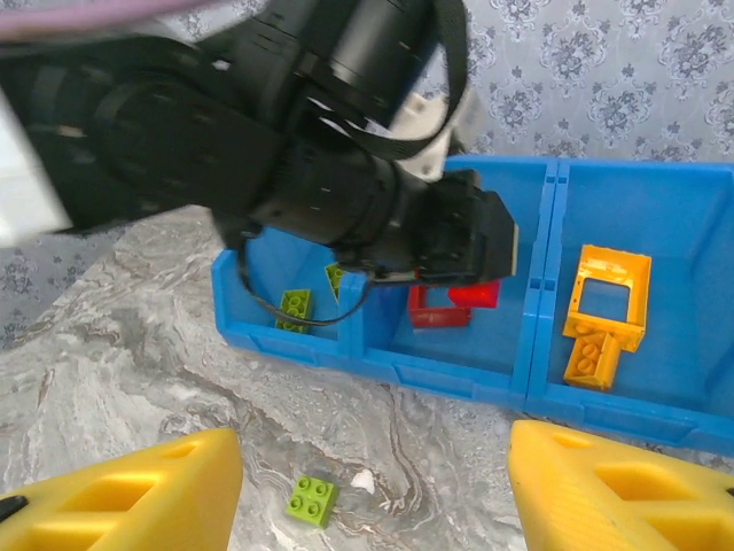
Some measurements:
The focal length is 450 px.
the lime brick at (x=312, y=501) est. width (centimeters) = 3.6
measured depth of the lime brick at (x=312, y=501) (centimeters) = 36.1
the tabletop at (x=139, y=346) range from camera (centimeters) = 54.0
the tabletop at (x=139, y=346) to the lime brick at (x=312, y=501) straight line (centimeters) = 30.9
